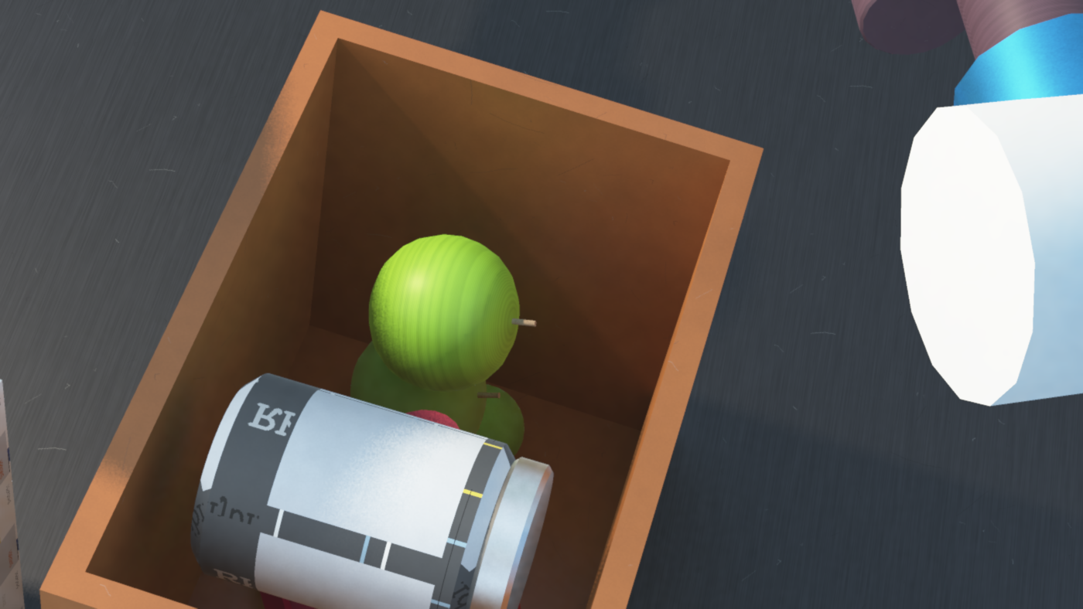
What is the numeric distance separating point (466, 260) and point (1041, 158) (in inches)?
11.25

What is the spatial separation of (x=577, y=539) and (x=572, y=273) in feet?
0.44

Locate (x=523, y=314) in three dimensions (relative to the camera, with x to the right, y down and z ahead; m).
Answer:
(-0.009, 0.005, 1.084)

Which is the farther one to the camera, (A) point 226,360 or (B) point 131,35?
(B) point 131,35

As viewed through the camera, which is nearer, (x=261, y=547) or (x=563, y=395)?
(x=261, y=547)

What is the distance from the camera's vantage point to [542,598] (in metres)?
1.07

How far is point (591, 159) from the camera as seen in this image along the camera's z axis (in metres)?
0.98

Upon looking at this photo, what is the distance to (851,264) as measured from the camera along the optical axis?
121.7 cm

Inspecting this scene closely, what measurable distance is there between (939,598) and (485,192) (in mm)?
305

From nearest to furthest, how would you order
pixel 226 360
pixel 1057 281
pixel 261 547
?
pixel 1057 281
pixel 261 547
pixel 226 360

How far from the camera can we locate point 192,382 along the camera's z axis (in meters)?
0.89

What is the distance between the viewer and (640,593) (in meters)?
1.08

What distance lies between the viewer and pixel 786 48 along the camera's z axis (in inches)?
51.30

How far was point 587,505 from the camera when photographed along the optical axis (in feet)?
3.62

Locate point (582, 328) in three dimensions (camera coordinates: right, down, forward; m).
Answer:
(0.019, 0.012, 1.080)

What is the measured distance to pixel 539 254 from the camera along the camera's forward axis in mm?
1045

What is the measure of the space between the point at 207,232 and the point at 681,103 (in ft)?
0.92
